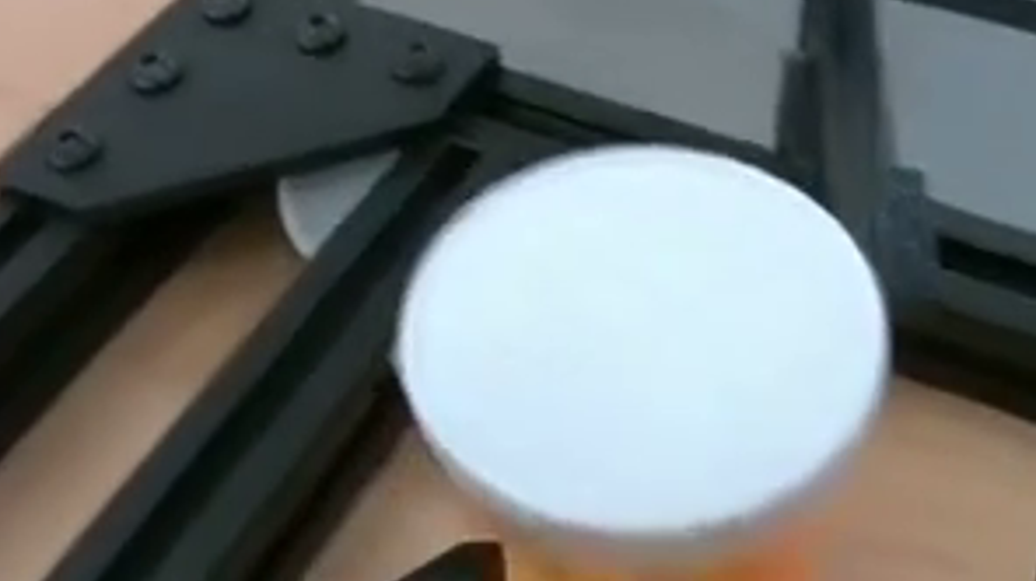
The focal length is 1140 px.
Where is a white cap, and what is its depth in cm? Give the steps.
Pixel: (645, 337)
Opposite edges: (400, 351), (887, 351)
Apparent span = 887 - 400 = 487 px
Real span ≈ 4.5 cm
Distance = focal length × real span / apparent span = 1140 × 4.5 / 487 = 10.5 cm
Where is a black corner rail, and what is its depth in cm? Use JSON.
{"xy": [274, 78], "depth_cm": 19.3}
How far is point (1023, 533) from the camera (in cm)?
16.8
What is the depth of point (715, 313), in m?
0.108
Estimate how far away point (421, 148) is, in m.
0.187
